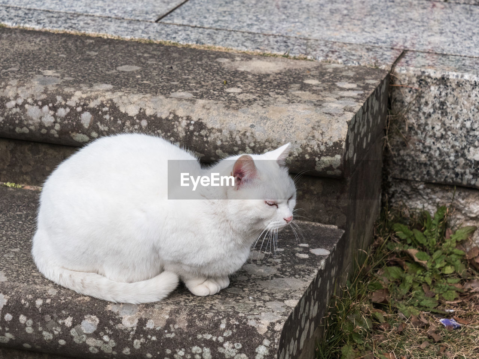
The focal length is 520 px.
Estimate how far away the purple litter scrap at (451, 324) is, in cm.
239.5
